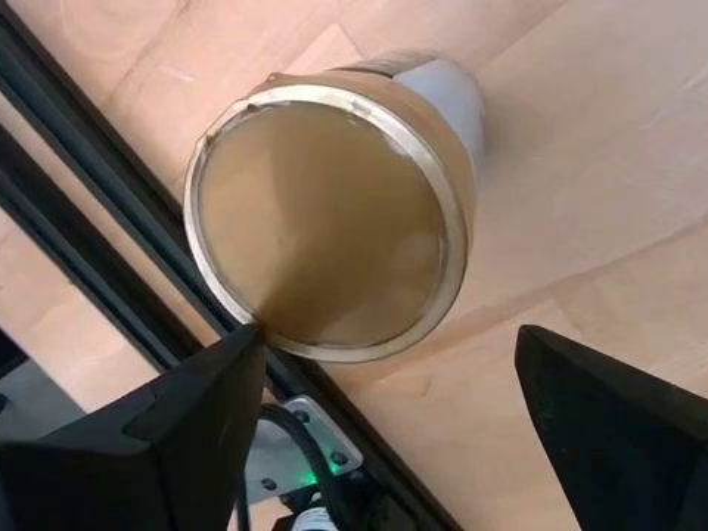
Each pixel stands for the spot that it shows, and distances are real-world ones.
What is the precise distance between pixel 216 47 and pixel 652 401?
19.5cm

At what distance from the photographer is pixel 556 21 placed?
0.529 feet

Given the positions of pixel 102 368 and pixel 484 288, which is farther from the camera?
pixel 102 368

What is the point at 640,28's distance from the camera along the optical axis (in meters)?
0.156

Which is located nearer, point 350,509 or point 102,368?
point 350,509

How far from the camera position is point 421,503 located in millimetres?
261

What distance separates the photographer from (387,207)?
0.088m

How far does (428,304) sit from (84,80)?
208mm

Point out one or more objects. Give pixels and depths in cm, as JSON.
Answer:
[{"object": "tan-topped jar", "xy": [328, 221], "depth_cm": 9.1}]

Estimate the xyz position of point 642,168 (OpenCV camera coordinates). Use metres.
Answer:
(0.104, -0.035, 0.174)

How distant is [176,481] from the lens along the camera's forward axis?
6.3 centimetres

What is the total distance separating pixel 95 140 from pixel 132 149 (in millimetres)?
17

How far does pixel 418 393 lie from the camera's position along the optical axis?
0.244 m

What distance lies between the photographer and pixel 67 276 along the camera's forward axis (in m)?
0.247

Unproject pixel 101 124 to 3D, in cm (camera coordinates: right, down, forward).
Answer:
(-11.8, -6.6, 22.0)

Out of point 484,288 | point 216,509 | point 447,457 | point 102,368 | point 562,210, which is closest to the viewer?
point 216,509

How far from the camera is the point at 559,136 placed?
0.176 m

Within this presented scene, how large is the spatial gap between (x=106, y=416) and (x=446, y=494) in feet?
0.815
